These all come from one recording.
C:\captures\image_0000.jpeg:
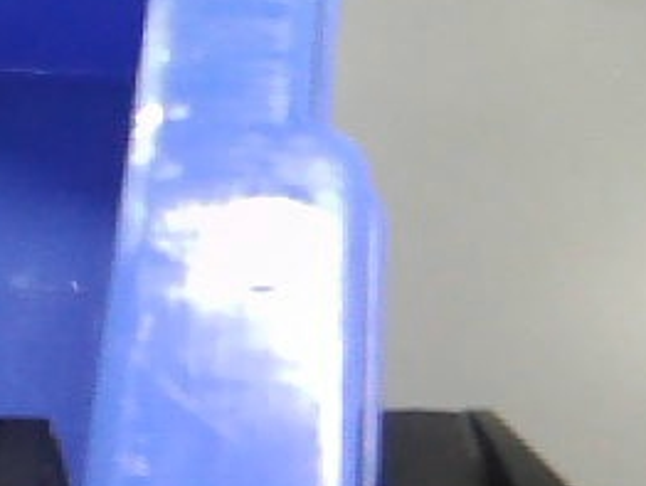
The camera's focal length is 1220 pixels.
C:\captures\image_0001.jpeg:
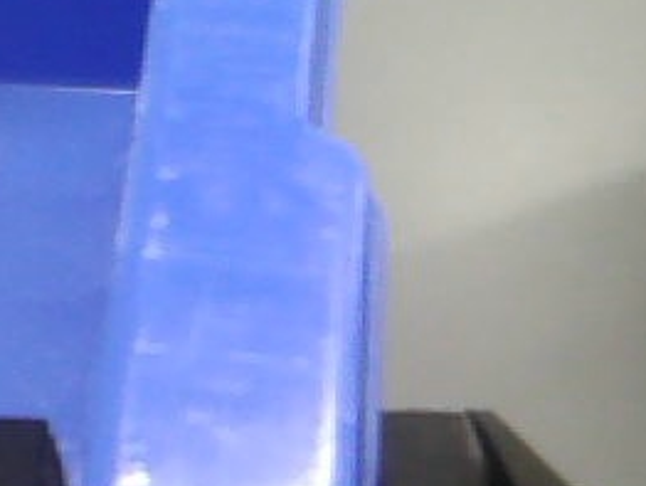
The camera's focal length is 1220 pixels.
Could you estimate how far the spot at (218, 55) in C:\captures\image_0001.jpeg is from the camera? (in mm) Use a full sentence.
The camera is 126 millimeters from the spot at (218, 55) in C:\captures\image_0001.jpeg.

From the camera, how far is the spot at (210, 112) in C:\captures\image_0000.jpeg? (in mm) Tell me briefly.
Roughly 106 millimeters from the viewpoint.

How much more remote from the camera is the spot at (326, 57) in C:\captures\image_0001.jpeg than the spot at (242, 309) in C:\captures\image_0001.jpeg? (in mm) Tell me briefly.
That's about 25 millimeters.

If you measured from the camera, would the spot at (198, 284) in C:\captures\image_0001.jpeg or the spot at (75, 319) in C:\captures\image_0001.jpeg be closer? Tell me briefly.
the spot at (198, 284) in C:\captures\image_0001.jpeg

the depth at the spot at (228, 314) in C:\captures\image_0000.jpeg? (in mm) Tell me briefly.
It's 96 millimeters away.

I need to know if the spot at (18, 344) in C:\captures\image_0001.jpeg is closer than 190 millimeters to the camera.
No.

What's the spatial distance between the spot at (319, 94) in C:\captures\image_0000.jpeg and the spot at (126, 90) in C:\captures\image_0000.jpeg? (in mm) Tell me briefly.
roughly 209 millimeters

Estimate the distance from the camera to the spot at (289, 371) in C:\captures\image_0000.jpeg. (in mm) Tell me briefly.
94 millimeters, roughly.

